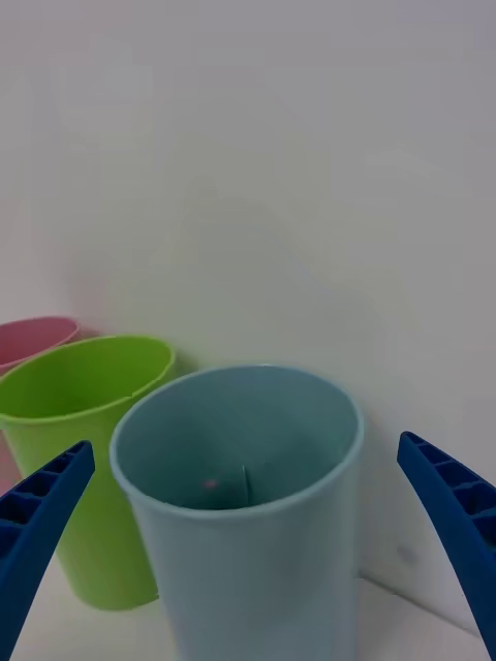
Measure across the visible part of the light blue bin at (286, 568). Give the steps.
True size ≈ 13.2 cm
Edges: (134, 513), (354, 513)
Size in the image = 354 − 134 = 220 px
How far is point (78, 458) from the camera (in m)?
0.126
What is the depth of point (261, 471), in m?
0.369
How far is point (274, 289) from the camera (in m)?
0.338
